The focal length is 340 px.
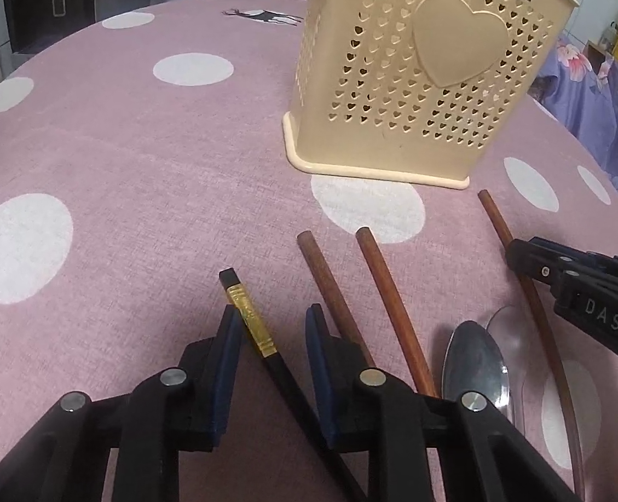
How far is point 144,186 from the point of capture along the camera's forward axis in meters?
0.16

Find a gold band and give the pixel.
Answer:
[252, 317]

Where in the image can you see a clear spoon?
[512,333]

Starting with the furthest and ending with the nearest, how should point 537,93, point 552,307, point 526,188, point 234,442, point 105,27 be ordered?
point 537,93 > point 105,27 > point 526,188 > point 552,307 > point 234,442

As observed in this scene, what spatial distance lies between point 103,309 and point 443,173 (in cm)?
21.0

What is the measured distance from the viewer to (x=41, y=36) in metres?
0.51

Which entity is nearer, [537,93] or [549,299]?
[549,299]

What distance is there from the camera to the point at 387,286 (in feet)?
0.50

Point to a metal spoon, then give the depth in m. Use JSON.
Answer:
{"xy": [473, 371], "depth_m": 0.121}

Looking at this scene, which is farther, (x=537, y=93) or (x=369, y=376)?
(x=537, y=93)

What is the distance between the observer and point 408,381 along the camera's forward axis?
13.2 centimetres

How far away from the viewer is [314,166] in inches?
7.46

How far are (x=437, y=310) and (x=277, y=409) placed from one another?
90 millimetres

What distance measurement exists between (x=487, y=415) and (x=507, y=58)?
0.17 meters

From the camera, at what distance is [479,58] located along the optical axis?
13.4 cm

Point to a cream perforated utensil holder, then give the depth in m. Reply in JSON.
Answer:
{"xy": [427, 70], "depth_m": 0.142}

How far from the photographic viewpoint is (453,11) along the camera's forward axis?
113 mm

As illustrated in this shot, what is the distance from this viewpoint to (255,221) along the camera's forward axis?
162 mm

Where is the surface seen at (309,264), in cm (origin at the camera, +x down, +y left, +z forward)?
(0.6, 0.0, 15.4)

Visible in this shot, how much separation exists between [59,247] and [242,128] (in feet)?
0.44

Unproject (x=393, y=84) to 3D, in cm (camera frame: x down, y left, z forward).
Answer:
(-8.2, -4.4, 15.0)
